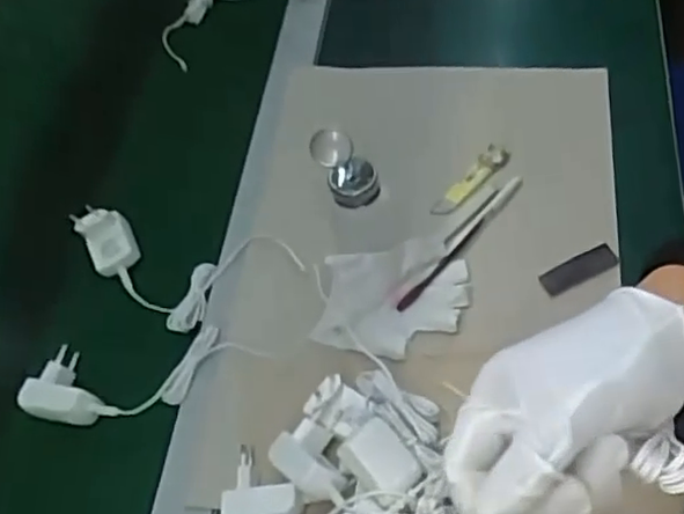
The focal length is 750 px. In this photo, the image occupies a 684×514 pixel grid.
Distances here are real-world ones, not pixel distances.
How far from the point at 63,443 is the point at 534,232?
44.8 centimetres

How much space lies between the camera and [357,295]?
0.663m

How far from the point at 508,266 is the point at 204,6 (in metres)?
0.531

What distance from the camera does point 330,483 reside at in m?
0.566

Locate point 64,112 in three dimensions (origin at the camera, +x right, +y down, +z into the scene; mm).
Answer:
(-410, -219, 1207)

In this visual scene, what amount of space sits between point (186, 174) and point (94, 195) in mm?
159

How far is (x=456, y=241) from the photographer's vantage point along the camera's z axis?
0.703 m

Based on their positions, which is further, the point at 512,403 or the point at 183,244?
the point at 183,244

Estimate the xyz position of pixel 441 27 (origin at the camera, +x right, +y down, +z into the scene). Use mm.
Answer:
(129, -294, 941)

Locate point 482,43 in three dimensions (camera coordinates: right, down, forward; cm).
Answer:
(18.6, -28.2, 96.1)

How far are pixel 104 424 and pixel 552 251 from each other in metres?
0.421

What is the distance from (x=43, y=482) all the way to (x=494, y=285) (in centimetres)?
40.7

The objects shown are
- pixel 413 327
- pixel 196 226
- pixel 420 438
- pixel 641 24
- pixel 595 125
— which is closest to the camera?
pixel 420 438

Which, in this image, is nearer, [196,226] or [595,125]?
[595,125]

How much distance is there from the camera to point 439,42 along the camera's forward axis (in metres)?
0.956

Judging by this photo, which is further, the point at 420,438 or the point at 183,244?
the point at 183,244

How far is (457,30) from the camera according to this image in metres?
0.945

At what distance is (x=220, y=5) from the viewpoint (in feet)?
3.187

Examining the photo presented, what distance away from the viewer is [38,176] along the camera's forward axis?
129.7 cm

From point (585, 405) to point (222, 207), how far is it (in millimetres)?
1085

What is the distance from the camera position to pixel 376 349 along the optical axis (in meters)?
0.658

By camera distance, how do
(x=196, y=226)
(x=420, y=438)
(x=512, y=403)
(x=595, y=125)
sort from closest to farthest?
1. (x=512, y=403)
2. (x=420, y=438)
3. (x=595, y=125)
4. (x=196, y=226)

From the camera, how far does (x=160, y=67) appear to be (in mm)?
1131
